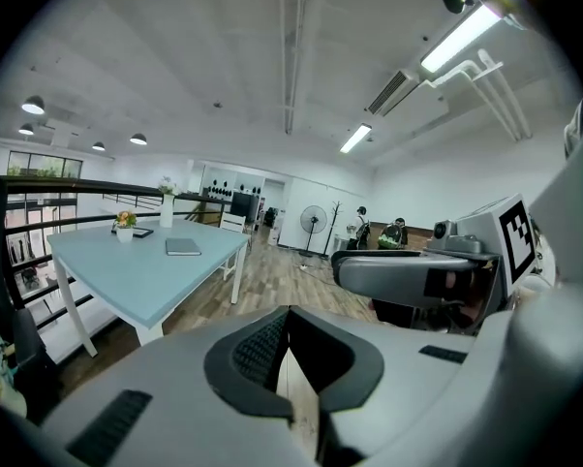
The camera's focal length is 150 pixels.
Estimate the camera's range to the notebook located at (182, 246). Answer in a sentence.
=> Relative to the camera, the notebook located at (182, 246) sits at a depth of 0.62 meters.
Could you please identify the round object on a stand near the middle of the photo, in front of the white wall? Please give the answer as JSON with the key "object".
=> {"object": "standing fan"}
How far back from the lens is point (201, 183)? Answer in a sentence.
=> In camera coordinates, point (201, 183) has a depth of 4.83 meters.
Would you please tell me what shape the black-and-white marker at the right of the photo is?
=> The marker is roughly square.
Estimate the distance that separates point (276, 255) and the notebook located at (182, 246). Answer in a sentence.
=> The actual distance between point (276, 255) and the notebook located at (182, 246) is close to 2.91 meters.
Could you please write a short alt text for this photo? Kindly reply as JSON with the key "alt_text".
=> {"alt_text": "Wide-angle view past a robot gripper of a bright room with a pale blue table, wooden flooring and a white ceiling."}
How far away does point (207, 296) sit from the point where this was shot? Answer in a sentence.
=> Point (207, 296) has a depth from the camera of 1.38 meters.
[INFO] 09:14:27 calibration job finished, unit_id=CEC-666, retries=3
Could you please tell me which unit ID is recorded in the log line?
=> The unit ID recorded in the log line is CEC-666.
